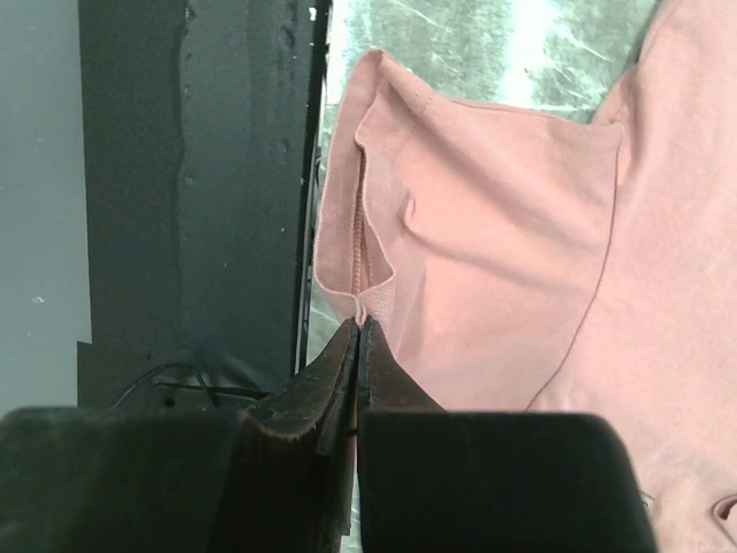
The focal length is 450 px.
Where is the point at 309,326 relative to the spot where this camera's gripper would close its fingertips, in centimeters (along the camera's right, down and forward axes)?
(-3.2, 1.0, 9.7)

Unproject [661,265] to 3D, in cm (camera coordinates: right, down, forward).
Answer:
(14.3, -0.4, 22.5)

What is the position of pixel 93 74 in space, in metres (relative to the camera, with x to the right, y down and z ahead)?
(-0.143, -0.101, 0.226)

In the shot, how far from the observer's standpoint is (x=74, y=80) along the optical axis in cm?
22.9

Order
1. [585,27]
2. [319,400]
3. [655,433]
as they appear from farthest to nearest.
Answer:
[655,433] > [585,27] > [319,400]

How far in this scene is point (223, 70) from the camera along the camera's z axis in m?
0.22

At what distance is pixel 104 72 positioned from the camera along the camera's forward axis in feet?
0.74

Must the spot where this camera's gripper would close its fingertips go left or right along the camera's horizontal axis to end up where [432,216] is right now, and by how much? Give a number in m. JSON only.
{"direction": "right", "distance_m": 0.033}

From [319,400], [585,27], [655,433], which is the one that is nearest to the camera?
[319,400]

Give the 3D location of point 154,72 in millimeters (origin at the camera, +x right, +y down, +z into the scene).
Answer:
(-111, -101, 224)

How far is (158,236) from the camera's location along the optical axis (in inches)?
9.46

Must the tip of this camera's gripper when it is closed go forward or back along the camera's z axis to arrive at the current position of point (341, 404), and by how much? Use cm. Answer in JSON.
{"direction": "back", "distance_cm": 6.6}

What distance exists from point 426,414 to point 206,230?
227mm

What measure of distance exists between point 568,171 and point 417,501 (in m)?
0.22

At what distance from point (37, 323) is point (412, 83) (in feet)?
0.81

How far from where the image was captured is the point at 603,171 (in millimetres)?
219

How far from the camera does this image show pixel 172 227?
0.783 feet

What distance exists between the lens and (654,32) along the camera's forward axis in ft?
0.67

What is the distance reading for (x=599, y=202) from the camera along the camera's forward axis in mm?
221

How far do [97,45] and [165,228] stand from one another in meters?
0.10

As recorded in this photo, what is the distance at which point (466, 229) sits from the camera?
0.752 feet

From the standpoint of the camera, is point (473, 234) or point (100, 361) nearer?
point (473, 234)

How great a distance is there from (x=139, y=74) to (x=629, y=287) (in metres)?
0.27

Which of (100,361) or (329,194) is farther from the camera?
(100,361)

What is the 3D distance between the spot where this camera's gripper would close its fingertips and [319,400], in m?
0.07

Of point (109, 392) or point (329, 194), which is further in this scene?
point (109, 392)

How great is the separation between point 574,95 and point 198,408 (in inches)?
10.07
